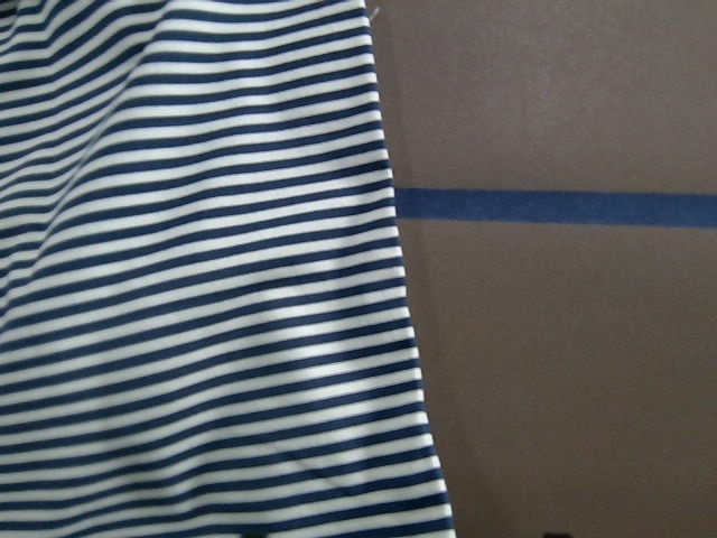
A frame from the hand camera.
From the lens, the spot at (78, 108) is about 17.7 cm away.
The estimated distance from the spot at (278, 355) to the spot at (347, 233) is 4.3 cm.
The straight-line distance between the spot at (272, 493) and the spot at (47, 343) is 7.8 cm.
The spot at (272, 493) is at a depth of 14.8 cm.
Looking through the camera, the spot at (614, 136) is about 16.1 cm away.
The spot at (278, 355) has a depth from the camera of 15.3 cm.
